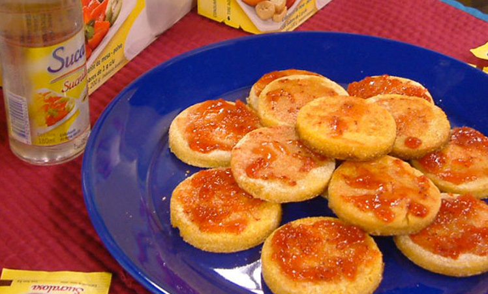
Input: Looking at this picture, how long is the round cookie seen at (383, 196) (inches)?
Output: 2.3 inches
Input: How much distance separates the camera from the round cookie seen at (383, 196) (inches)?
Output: 19.2 inches
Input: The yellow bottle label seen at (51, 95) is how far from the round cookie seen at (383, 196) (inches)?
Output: 7.6 inches
